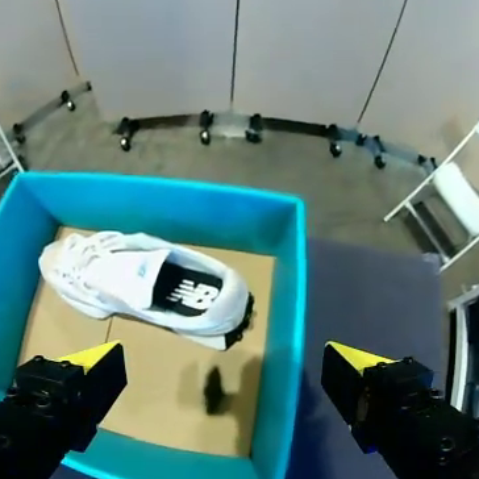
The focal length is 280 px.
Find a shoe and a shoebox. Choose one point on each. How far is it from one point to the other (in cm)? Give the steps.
Shoe: at (129, 290), depth ≈ 26.2 cm
Shoebox: at (158, 445), depth ≈ 27.2 cm
Difference across the image ≈ 20.4 cm
Depth difference = 27.2 − 26.2 = 1.0 cm
Total distance = √(difference across the image² + depth difference²) = √(20.4² + 1.0²) = 20.4 cm
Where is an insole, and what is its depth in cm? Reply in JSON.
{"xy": [184, 291], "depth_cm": 32.7}
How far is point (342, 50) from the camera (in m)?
1.103
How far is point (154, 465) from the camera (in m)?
0.209
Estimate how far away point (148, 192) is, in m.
0.303
